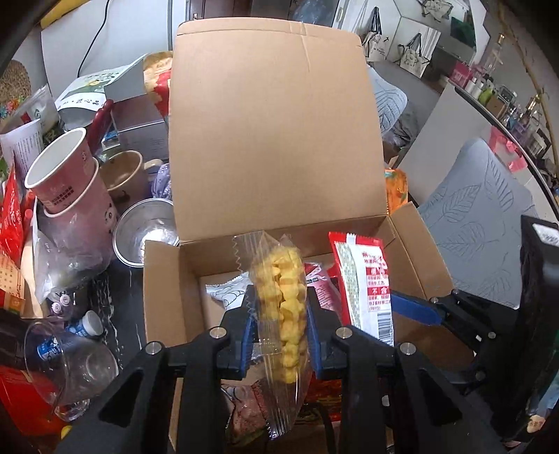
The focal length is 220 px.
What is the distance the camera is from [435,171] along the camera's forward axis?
1.137 meters

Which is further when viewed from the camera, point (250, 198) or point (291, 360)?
point (250, 198)

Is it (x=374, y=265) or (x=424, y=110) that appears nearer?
(x=374, y=265)

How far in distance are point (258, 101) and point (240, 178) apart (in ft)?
0.249

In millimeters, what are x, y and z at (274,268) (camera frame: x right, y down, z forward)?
(-2, 16, 104)

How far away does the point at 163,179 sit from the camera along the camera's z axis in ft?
0.849

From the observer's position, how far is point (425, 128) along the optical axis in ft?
3.580

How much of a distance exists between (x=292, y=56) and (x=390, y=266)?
0.269 m

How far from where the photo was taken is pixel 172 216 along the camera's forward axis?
256 millimetres

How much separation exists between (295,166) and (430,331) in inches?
8.91

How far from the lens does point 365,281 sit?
0.157 metres

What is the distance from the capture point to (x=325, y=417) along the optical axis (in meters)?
0.149

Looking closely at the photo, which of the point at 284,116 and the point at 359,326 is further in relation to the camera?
the point at 284,116

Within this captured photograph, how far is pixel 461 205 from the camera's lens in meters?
0.367

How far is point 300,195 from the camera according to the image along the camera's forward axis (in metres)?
0.199

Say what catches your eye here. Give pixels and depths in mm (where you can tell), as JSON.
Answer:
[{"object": "metal bowl", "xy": [146, 230], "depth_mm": 254}, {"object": "grey leaf-patterned cushion", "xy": [479, 223]}, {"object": "mug", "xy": [127, 174]}, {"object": "open cardboard box", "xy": [275, 139], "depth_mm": 181}, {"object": "clear glass", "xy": [70, 370]}]

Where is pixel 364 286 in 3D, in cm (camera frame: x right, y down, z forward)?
(6.7, 3.9, 15.5)

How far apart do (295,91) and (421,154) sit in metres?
1.492
